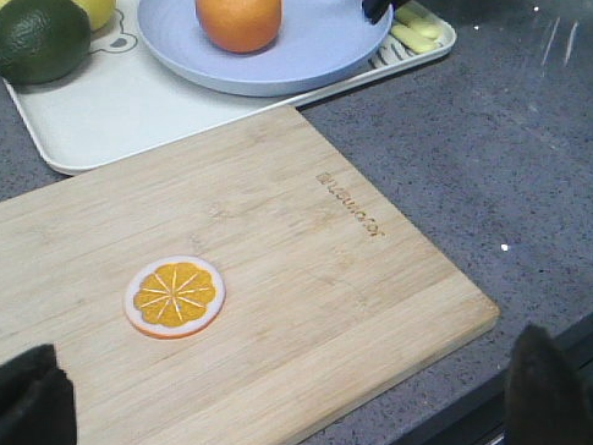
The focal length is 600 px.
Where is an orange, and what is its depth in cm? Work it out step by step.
Pixel: (241, 26)
Opposite edges: (202, 25), (279, 25)
Size in the image = 279 − 202 = 77 px
Physical size ≈ 6.6 cm
Depth = focal length × physical size ÷ size in the image = 600 × 6.6 ÷ 77 = 51.4 cm
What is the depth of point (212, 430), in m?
0.299
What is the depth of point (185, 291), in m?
0.349
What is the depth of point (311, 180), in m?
0.416
